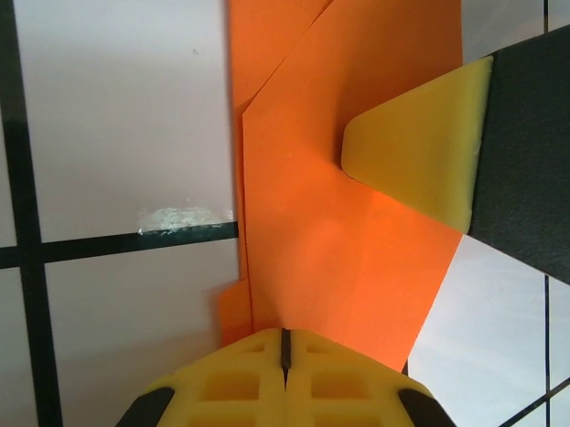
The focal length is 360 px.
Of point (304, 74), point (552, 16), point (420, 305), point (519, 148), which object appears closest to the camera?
point (519, 148)

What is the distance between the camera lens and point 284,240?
9.3cm

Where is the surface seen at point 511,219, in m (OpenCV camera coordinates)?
(0.043, 0.001, 0.069)

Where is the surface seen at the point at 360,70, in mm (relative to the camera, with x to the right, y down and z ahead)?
(22, -42, 107)

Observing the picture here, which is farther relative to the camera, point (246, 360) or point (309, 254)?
point (309, 254)

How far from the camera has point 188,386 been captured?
0.064m

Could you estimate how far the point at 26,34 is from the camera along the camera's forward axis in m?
0.067

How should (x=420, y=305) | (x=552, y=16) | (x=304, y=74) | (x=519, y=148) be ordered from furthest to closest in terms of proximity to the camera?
(x=552, y=16) > (x=420, y=305) > (x=304, y=74) > (x=519, y=148)

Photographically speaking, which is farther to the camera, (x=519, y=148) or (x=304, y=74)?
(x=304, y=74)

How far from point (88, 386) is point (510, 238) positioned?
3.54 inches

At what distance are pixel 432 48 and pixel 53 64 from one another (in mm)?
113

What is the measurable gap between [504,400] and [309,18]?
0.172 metres

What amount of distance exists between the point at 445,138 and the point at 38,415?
9.9 cm

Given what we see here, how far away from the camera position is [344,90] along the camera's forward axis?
10.4cm

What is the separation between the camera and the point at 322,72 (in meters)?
0.100

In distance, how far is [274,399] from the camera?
6.1 cm

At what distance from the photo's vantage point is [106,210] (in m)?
0.075

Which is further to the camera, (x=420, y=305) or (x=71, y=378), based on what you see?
(x=420, y=305)

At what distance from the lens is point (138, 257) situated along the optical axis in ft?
0.257

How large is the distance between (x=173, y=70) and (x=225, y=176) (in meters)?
0.026

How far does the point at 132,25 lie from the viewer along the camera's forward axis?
0.249ft

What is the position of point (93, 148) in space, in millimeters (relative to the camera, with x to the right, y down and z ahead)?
(-39, -13, 73)

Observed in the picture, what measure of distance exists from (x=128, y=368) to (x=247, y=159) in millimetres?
54
